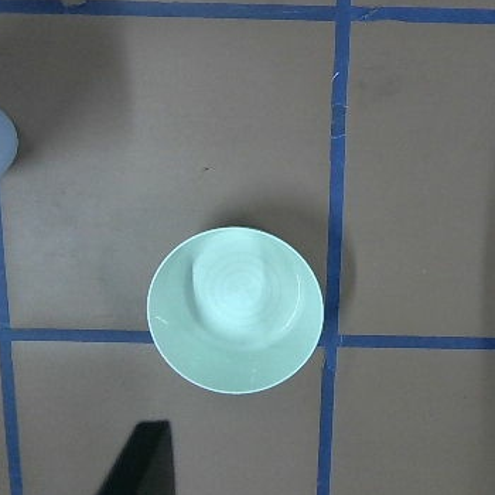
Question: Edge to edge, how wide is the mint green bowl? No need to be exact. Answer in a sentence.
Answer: The width across the mint green bowl works out to 12 centimeters.

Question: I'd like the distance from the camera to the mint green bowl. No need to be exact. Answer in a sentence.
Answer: The depth of the mint green bowl is 48 centimeters.

